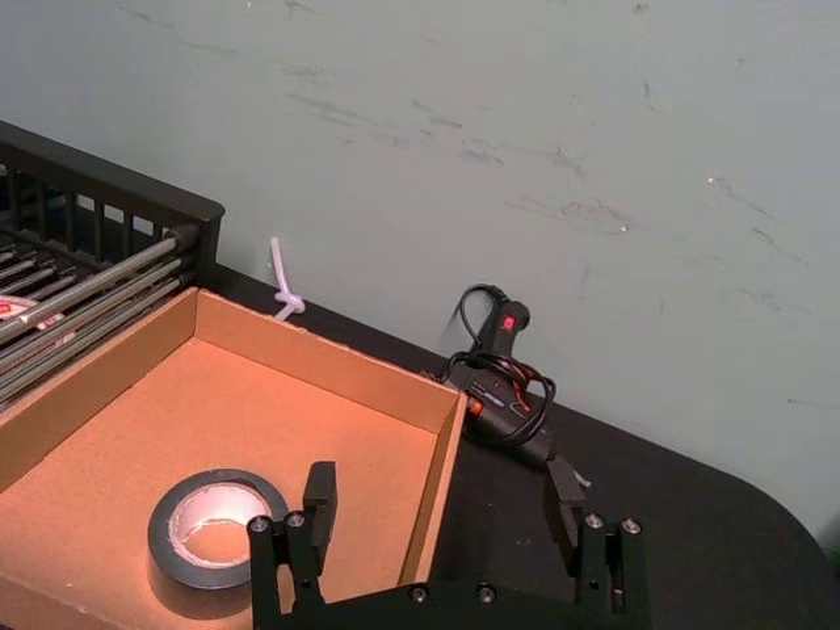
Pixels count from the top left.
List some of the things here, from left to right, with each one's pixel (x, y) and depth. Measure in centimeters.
- black metal rack: [89, 244]; 37.8 cm
- black tape roll: [192, 586]; 20.6 cm
- cardboard box: [206, 381]; 33.2 cm
- white plastic zip tie: [293, 302]; 42.3 cm

